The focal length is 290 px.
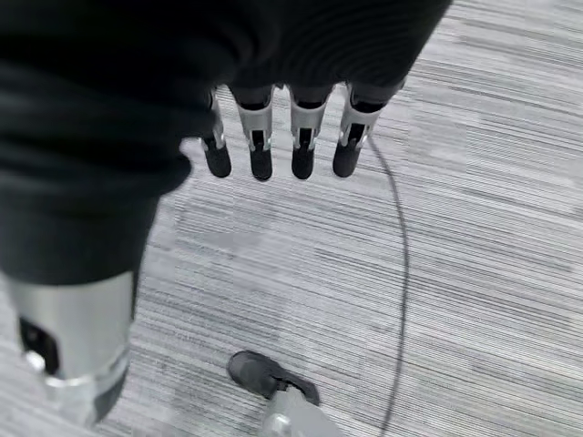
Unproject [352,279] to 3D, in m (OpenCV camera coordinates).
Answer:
(0.141, 0.089, 0.539)

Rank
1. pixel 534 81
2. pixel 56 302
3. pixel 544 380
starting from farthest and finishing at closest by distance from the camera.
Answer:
pixel 534 81 → pixel 544 380 → pixel 56 302

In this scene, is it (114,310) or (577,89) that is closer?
(114,310)

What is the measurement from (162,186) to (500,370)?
2.068 feet

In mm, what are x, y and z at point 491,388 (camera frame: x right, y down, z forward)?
(357, 261, 480)

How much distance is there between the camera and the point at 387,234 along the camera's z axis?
55.6 cm

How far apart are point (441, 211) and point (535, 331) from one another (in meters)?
0.255

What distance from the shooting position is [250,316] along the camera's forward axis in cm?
53.4

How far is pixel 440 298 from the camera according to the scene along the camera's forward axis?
1.707 feet

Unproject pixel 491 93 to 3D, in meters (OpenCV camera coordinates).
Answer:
(0.457, -0.298, 0.616)

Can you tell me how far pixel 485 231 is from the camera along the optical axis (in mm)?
542

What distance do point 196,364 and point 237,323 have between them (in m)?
0.102

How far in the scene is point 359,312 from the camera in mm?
524

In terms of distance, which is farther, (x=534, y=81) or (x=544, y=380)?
(x=534, y=81)

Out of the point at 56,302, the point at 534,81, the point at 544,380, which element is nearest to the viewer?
the point at 56,302

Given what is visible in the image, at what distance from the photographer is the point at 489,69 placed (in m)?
0.632

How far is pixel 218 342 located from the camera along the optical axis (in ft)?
1.731

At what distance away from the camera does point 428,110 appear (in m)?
0.619

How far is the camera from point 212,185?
1.974ft

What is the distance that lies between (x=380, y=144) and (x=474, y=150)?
7.24 inches

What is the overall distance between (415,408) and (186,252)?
1.615 ft

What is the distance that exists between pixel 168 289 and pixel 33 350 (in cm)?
52.5
